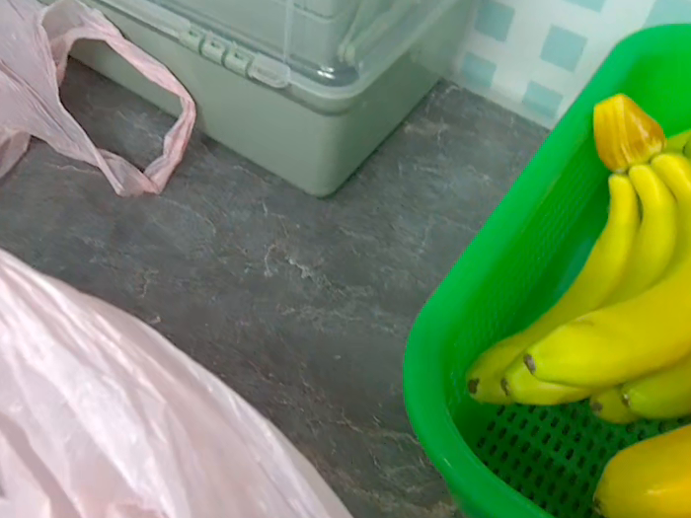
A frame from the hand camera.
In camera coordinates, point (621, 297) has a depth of 0.417 m.
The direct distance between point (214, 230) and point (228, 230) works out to 0.010 m.
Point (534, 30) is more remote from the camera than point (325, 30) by 0.195 m.
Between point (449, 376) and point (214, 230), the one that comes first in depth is point (449, 376).
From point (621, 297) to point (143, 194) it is 0.321 m.
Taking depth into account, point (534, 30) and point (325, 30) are 0.259 m apart.
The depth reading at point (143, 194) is 0.488 m.
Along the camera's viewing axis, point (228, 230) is 0.481 m out.
